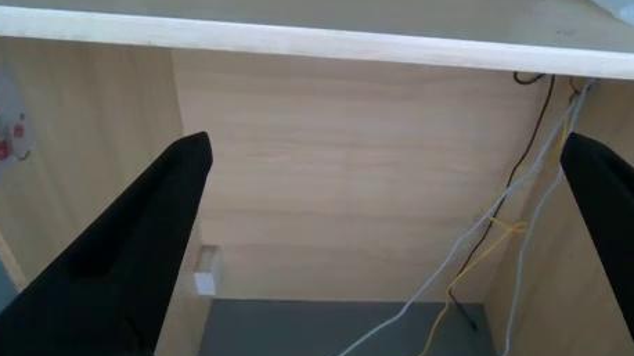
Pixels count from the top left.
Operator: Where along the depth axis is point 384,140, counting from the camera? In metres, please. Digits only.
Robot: 0.873
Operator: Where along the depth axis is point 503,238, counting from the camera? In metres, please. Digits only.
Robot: 1.025
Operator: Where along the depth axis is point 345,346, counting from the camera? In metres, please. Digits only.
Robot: 1.106
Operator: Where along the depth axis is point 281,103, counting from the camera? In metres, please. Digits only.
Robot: 0.822
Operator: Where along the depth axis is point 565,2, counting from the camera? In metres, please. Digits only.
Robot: 0.356
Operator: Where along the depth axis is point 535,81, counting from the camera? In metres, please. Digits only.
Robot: 0.784
